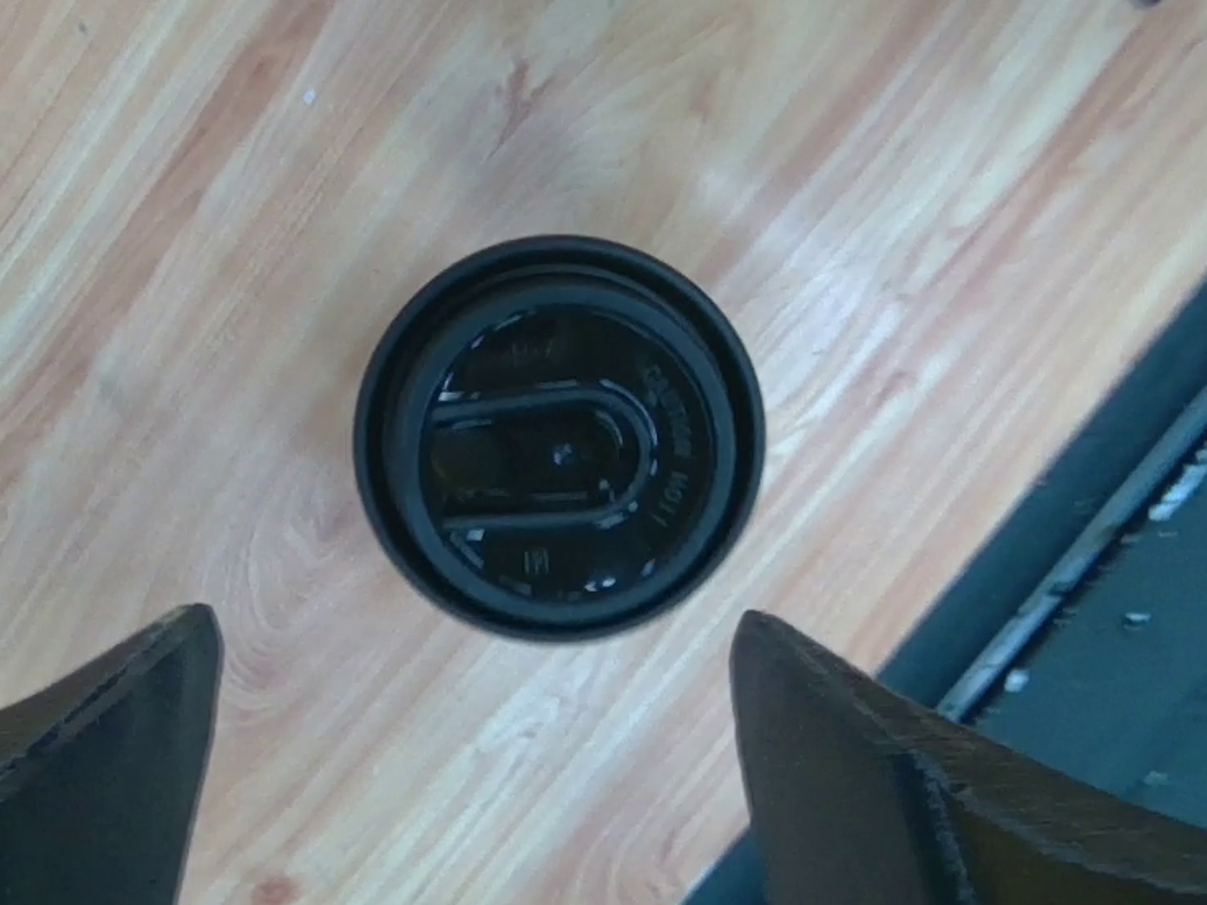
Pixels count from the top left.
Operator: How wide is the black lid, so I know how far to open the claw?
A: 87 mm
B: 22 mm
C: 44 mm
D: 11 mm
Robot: A
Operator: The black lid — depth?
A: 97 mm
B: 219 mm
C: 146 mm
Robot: B
